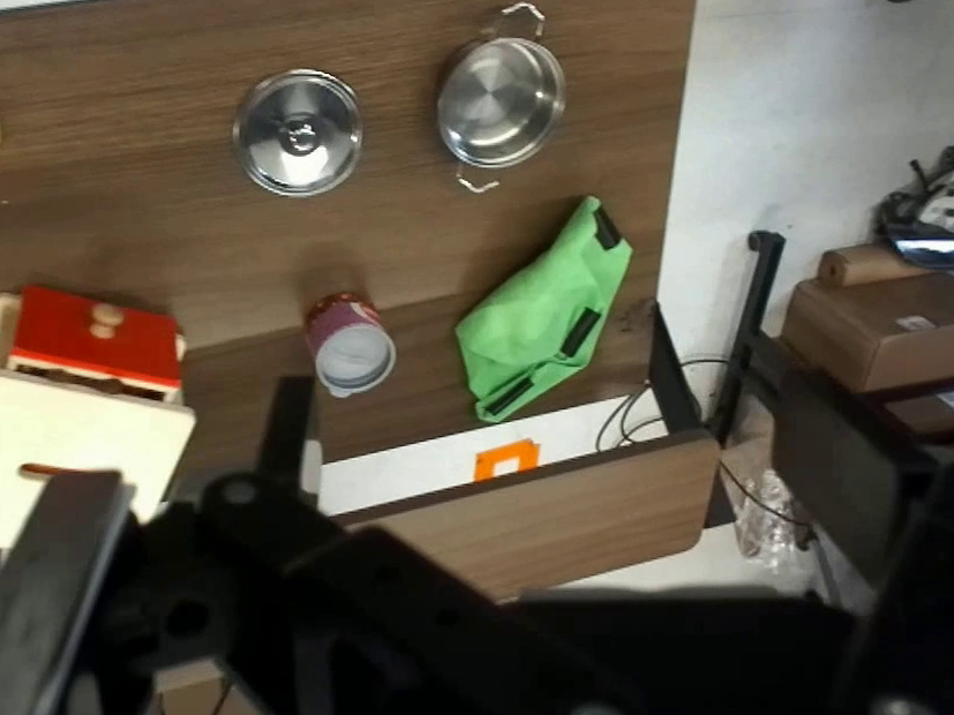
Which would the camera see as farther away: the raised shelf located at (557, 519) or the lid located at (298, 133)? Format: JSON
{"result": "raised shelf"}
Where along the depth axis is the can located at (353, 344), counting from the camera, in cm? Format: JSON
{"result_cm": 70.8}
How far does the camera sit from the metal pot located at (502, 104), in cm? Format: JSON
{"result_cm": 66.4}
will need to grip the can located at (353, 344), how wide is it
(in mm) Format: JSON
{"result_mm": 64}
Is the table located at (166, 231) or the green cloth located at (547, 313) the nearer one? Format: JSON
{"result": "table"}
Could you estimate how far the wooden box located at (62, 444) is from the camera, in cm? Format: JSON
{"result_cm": 61.1}
